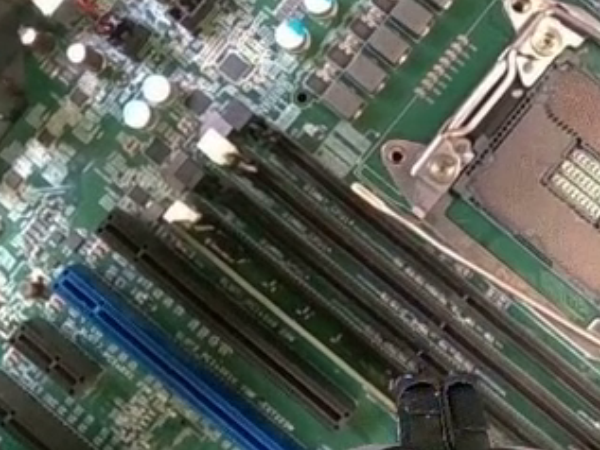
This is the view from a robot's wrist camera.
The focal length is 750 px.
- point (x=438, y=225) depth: 8.4 inches.
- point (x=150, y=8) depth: 8.8 inches.
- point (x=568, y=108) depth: 8.1 inches.
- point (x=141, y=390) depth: 9.1 inches.
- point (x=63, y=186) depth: 9.1 inches.
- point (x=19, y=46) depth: 9.1 inches.
